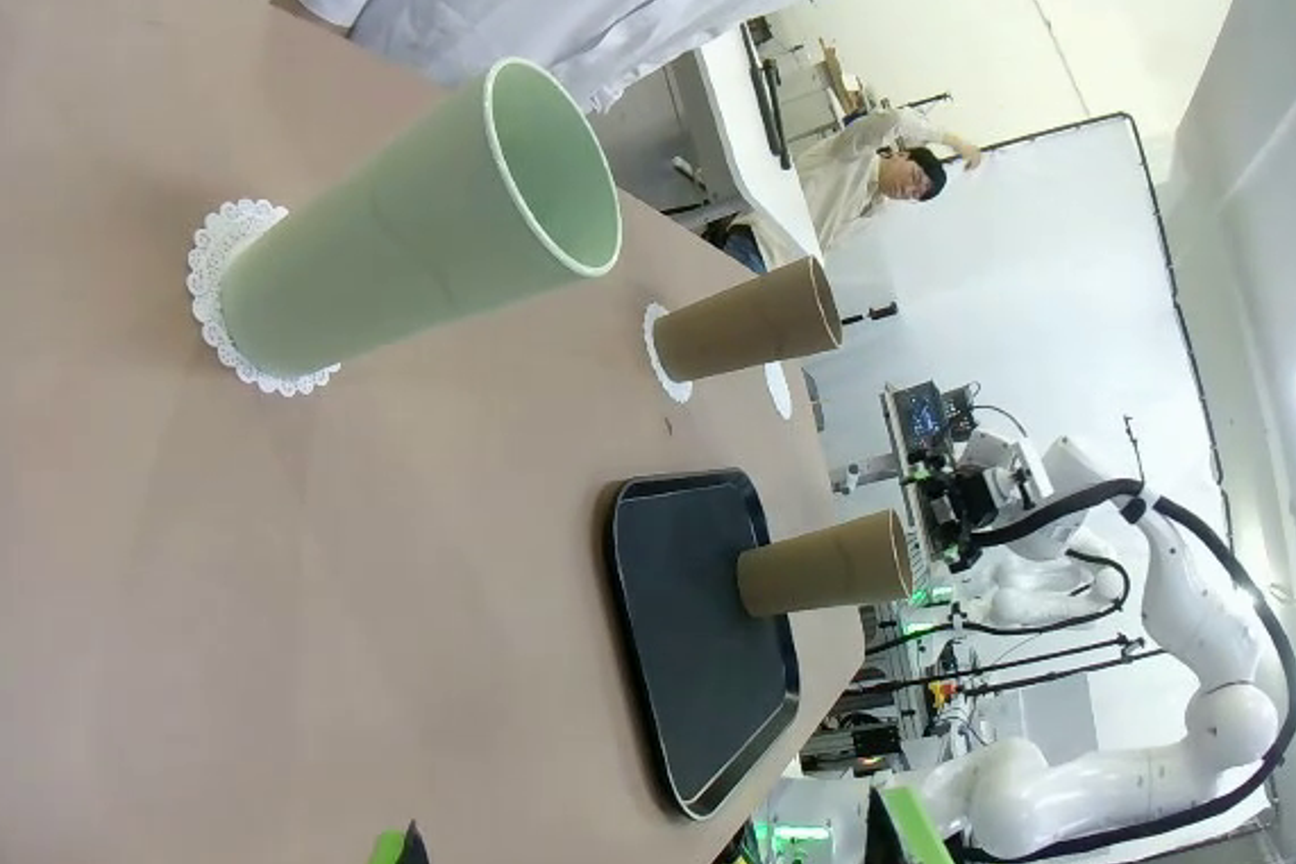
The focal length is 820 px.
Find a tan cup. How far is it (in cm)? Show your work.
Location: (850, 563)
Edge pixels: (816, 530), (830, 606)
Size in pixels = sqrt((830 - 816)^2 + (606 - 530)^2) = 77 px
Actual size ≈ 7.3 cm
Distance = focal length * actual size / size in pixels = 820 * 7.3 / 77 = 77.7 cm
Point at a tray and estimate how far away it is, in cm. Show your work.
Location: (713, 667)
Edge pixels: (671, 478), (739, 781)
Size in pixels = sqrt((739 - 671)^2 + (781 - 478)^2) = 311 px
Actual size ≈ 26.6 cm
Distance = focal length * actual size / size in pixels = 820 * 26.6 / 311 = 70.1 cm
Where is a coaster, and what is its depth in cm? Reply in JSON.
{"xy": [234, 223], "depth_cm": 31.9}
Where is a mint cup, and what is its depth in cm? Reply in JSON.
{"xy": [486, 207], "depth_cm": 24.2}
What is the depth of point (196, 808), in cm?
25.3
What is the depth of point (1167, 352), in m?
3.19
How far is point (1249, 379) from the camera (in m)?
3.35
